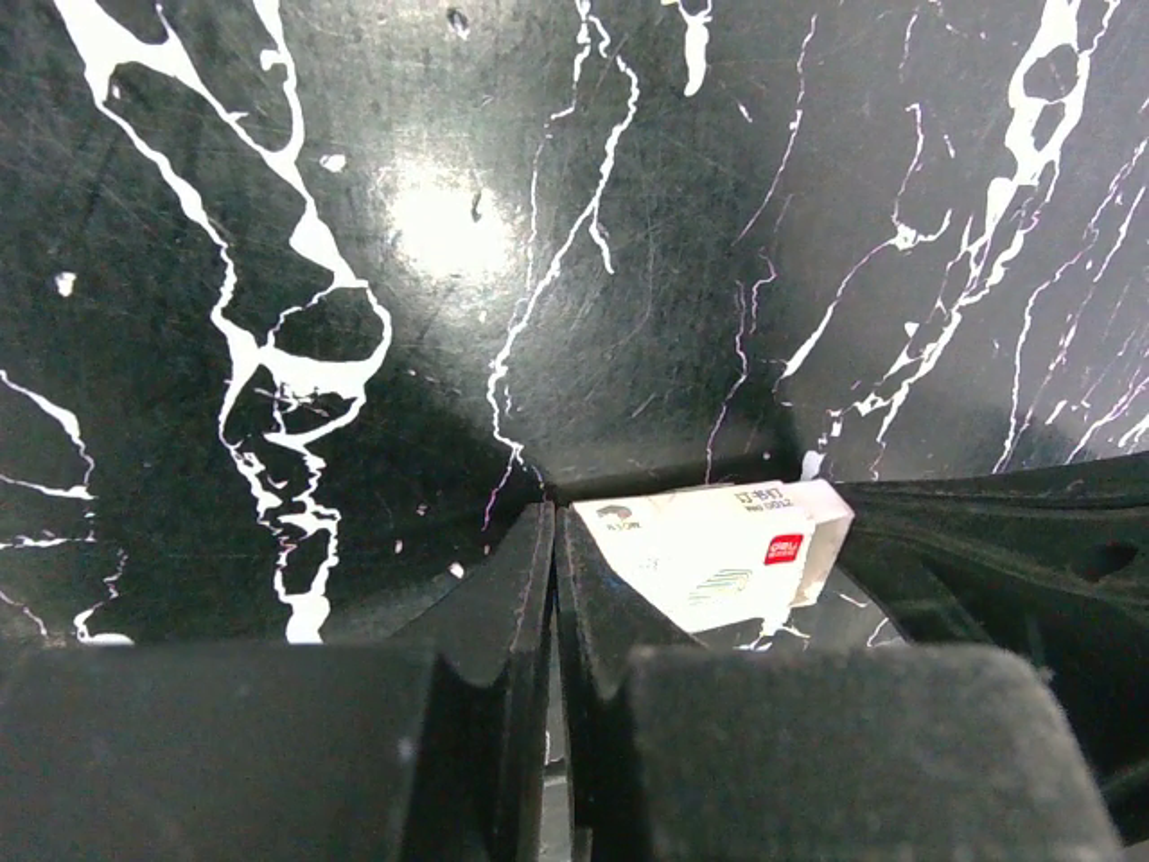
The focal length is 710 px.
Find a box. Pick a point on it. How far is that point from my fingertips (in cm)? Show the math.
Where the fingertips would meet: at (552, 522), depth ≈ 14.9 cm
Box: at (727, 555), depth ≈ 14.9 cm
Forward = object depth - fingertip depth = 14.9 - 14.9 = 0.0 cm
Right of the fingertips ≈ 3.7 cm
Down from the fingertips ≈ 0.7 cm
Distance = √(forward² + right² + down²) = √(0.0² + 3.7² + 0.7²) = 3.8 cm
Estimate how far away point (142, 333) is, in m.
0.100
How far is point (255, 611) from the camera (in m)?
0.133
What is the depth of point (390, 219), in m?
0.106
